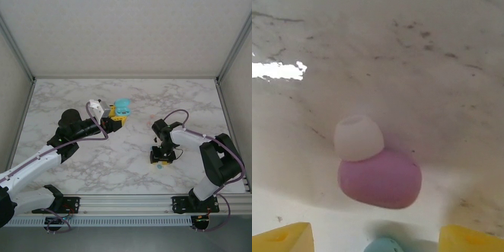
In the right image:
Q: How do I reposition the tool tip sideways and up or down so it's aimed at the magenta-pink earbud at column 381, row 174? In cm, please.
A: 0 centimeters to the right, 3 centimeters up.
